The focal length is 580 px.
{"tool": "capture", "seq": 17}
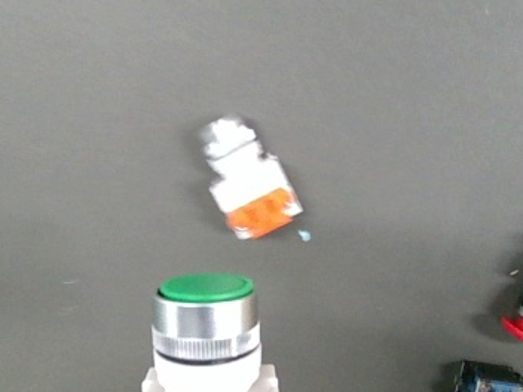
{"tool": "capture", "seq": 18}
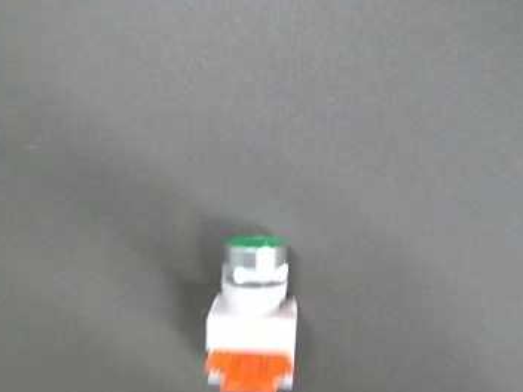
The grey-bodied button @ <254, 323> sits 23.3 cm from the camera.
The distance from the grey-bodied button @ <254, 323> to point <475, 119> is 12.4 cm.
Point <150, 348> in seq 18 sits 26.7 cm from the camera.
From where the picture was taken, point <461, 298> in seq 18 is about 25.5 cm away.
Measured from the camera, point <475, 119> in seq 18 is 24.2 cm away.
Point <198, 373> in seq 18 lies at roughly 26.8 cm from the camera.
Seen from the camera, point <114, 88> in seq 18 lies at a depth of 24.8 cm.
